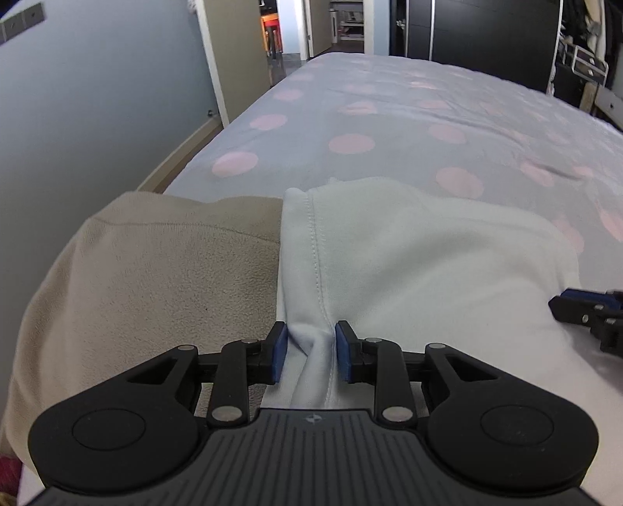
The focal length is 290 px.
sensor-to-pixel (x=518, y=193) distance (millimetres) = 351
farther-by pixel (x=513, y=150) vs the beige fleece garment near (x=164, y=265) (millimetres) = 253
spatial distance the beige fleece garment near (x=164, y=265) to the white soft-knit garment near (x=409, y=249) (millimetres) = 159
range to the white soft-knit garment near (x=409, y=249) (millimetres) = 171
